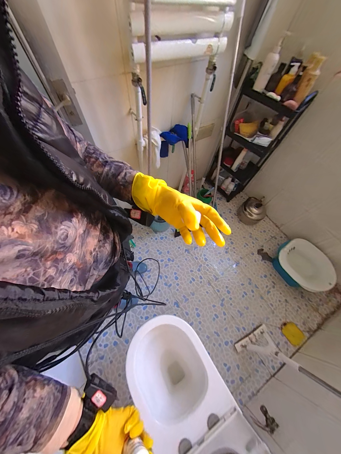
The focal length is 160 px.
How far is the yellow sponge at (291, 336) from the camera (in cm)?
109.8
